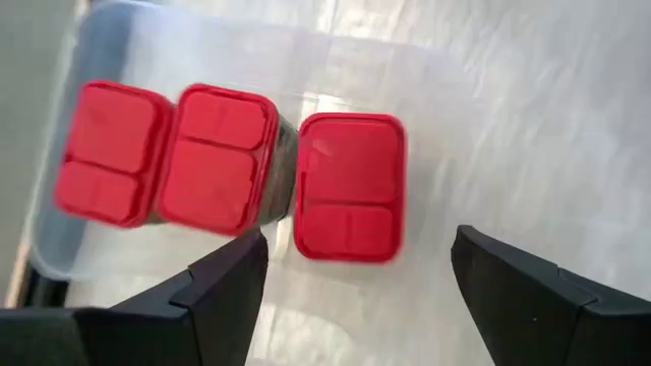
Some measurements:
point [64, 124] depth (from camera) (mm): 235
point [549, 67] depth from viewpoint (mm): 211
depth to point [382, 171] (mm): 142
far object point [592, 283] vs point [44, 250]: point [44, 250]
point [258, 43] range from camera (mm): 227
